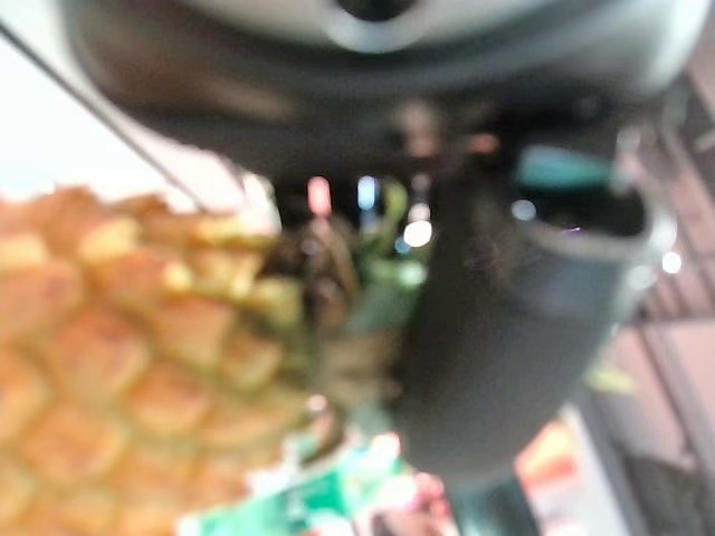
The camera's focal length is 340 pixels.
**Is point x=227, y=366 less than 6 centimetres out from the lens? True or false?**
false

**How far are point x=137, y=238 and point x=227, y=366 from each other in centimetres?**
4.1

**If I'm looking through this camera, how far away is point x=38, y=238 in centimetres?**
7.9

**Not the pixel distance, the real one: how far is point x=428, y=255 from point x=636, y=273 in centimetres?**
3.5

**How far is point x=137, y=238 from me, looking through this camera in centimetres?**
8.8

